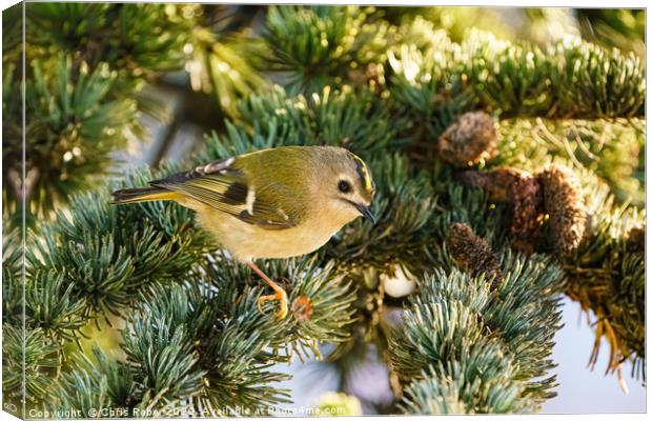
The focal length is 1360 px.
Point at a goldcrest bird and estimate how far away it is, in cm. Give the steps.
Location: (270, 201)
Endpoints: (117, 203), (371, 197)
Size in pixels = √((371 − 117)² + (203 − 197)²) = 254 px
Real size ≈ 8.6 cm
Depth = focal length × real size / size in pixels = 1360 × 8.6 / 254 = 46.0 cm
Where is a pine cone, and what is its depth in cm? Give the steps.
Location: (563, 208)
Endpoints: (555, 164), (569, 253)
Size in pixels = √((569 − 555)² + (253 − 164)²) = 90 px
Real size ≈ 3.2 cm
Depth = focal length × real size / size in pixels = 1360 × 3.2 / 90 = 48.4 cm
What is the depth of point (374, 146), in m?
0.517
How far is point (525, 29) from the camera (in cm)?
58.5
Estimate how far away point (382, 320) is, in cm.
52.8
